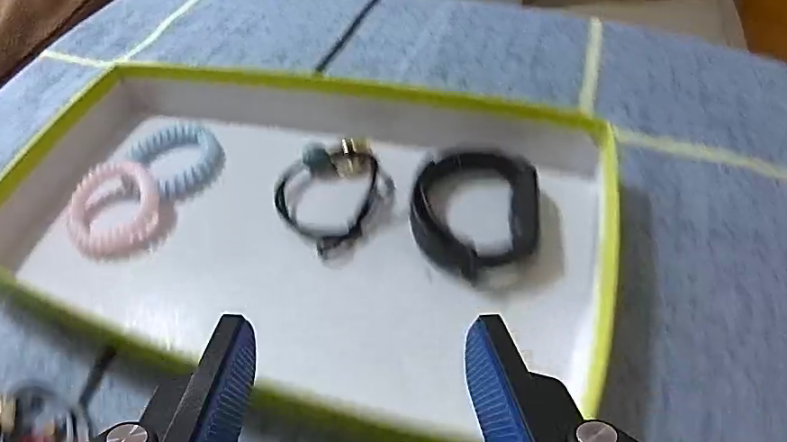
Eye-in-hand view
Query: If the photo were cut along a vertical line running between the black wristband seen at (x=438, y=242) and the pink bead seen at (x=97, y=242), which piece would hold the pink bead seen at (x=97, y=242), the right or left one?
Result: Left
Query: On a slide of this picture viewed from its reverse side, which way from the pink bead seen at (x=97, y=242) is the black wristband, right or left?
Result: Left
